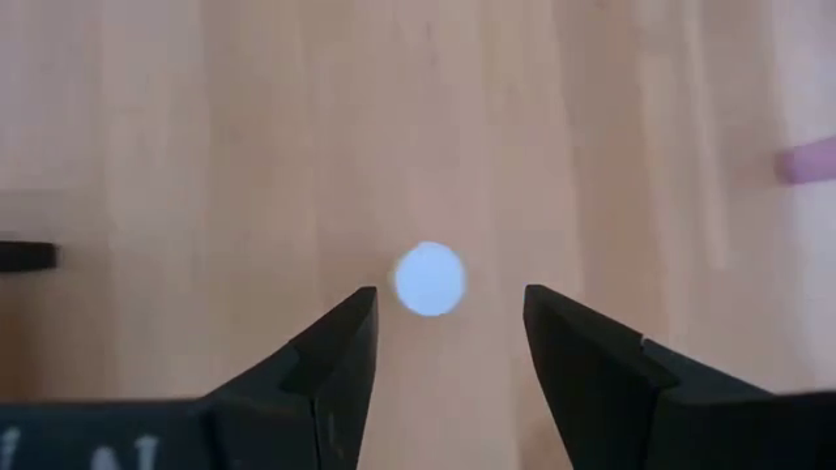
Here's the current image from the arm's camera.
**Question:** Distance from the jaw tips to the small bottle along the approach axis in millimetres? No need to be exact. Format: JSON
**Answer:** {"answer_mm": 44}

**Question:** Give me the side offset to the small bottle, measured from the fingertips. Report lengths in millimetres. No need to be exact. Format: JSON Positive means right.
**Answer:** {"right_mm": -7}

